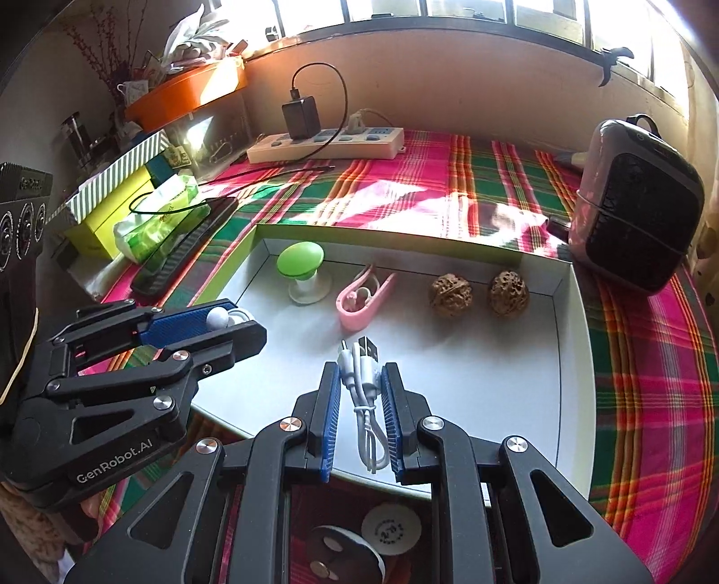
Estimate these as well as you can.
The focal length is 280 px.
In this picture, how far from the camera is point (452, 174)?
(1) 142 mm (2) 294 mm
(2)
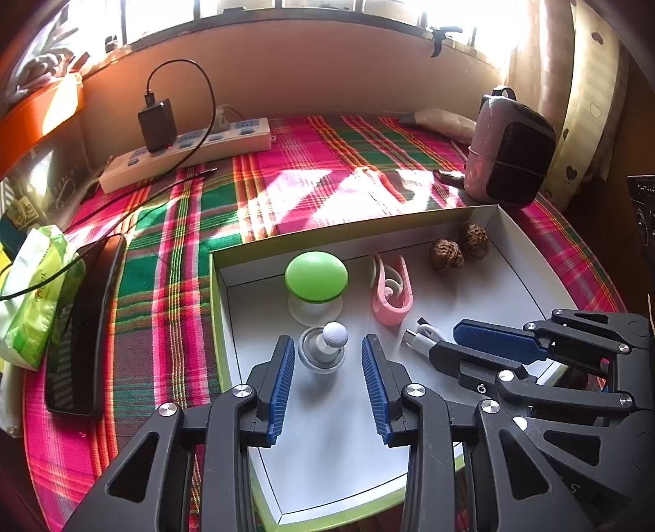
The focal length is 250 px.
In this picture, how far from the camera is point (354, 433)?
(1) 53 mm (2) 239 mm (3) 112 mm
(3)
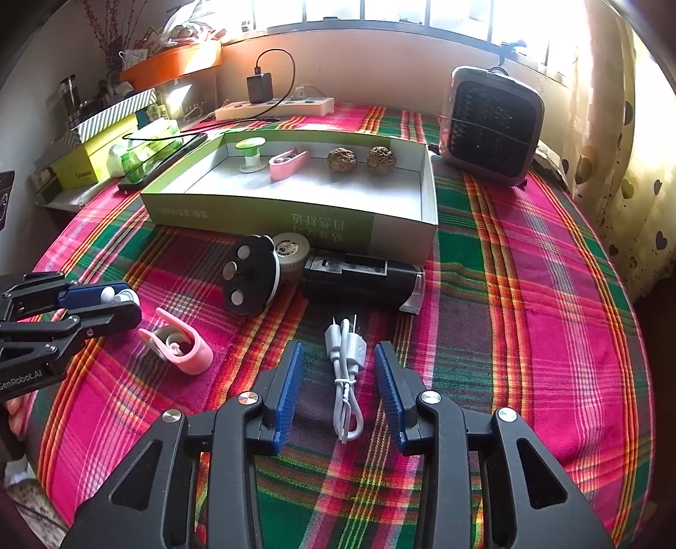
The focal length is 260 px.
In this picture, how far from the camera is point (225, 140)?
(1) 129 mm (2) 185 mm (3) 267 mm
(3)
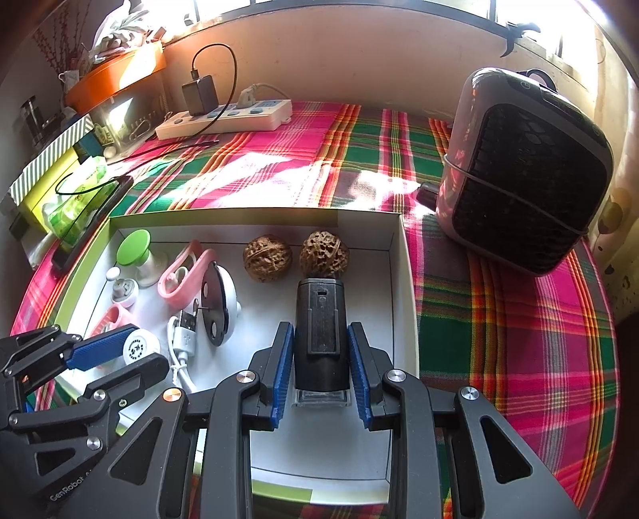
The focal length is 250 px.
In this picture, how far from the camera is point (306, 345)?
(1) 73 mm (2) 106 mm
(2)
